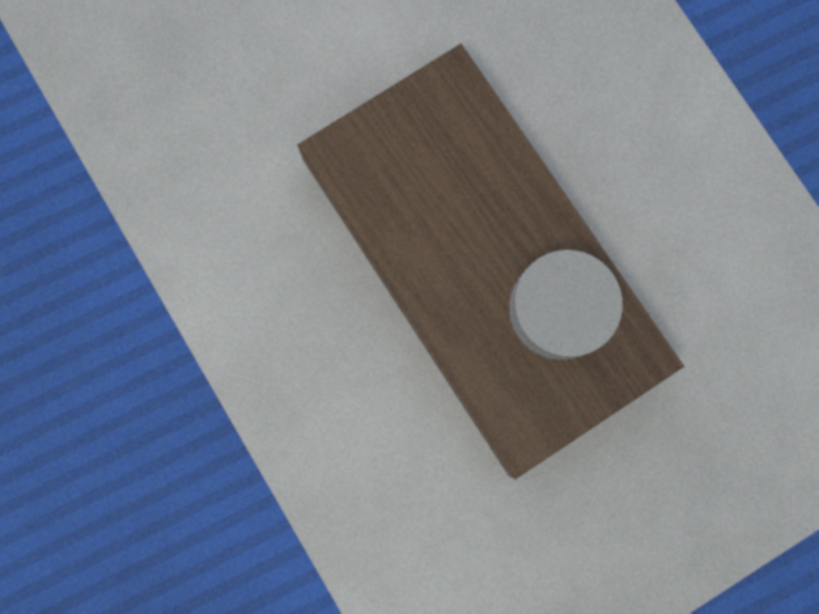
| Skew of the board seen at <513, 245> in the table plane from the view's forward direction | 36° |
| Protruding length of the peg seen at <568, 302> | 0.014 m |
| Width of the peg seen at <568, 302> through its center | 0.032 m |
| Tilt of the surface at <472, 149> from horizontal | 0° |
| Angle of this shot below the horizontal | 83° |
